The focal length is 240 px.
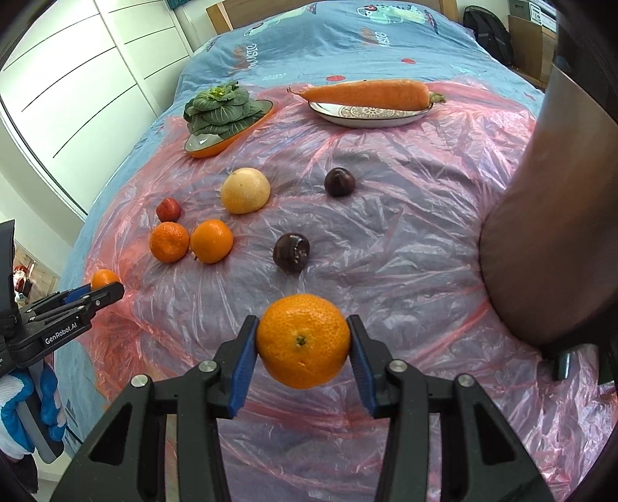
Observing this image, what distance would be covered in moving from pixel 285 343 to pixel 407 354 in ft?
0.281

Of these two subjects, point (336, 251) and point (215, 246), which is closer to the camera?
point (336, 251)

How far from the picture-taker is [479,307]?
0.133 m

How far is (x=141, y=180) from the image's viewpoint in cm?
35.4

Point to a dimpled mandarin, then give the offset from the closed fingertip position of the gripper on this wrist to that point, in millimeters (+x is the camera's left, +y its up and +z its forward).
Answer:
(303, 347), offset (0, 1, -38)

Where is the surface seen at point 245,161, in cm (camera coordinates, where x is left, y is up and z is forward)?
(7.0, 12.1, 27.2)

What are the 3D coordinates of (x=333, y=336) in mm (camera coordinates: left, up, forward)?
(-13, -33, 95)

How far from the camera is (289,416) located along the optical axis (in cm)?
13.0

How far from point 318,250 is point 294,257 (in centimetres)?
2.1

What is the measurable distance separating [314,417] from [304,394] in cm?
1.7

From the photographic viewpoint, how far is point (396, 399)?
0.063 metres

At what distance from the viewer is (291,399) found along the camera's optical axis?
0.136m

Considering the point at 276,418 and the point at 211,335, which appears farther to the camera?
the point at 211,335

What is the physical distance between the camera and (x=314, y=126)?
287mm

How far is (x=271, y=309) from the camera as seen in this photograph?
0.357 feet

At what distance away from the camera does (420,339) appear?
0.435 feet

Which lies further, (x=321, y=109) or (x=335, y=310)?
(x=321, y=109)

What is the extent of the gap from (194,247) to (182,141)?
32.7cm
